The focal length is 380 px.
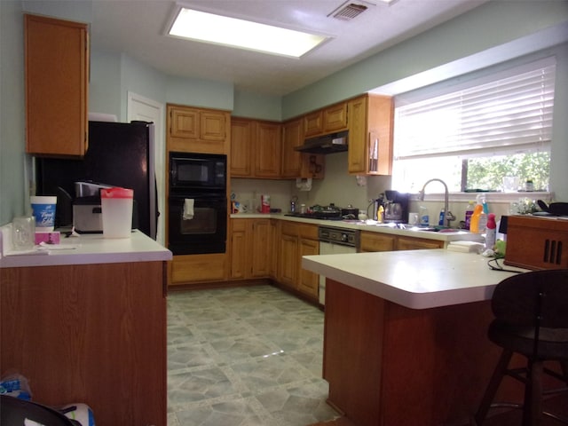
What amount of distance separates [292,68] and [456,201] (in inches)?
86.2

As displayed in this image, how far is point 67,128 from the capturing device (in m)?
2.19

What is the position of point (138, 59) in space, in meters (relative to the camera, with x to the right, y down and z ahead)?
(-1.49, -1.59, 3.91)

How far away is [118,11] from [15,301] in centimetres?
240

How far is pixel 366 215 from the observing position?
402cm

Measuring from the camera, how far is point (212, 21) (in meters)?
3.23

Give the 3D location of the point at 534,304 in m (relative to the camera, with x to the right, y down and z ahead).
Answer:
(0.90, 0.33, 1.36)

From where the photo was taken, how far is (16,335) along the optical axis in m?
1.39

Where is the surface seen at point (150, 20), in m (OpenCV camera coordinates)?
(-1.07, -1.53, 3.03)

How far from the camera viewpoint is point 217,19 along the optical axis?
3.19m

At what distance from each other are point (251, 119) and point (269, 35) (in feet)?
5.61

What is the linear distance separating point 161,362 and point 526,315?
1.42 metres

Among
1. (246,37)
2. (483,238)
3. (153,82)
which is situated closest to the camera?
(483,238)

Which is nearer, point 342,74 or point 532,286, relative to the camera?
point 532,286

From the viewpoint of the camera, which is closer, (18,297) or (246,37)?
(18,297)

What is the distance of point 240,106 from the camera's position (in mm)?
5059

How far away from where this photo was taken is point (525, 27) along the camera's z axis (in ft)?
7.51

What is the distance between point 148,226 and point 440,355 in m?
2.25

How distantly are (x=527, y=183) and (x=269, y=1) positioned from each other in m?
2.19

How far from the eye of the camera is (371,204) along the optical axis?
4.02 meters

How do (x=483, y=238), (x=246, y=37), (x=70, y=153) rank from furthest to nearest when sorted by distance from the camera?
1. (x=246, y=37)
2. (x=483, y=238)
3. (x=70, y=153)

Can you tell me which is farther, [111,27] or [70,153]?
[111,27]

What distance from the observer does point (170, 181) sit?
4441mm
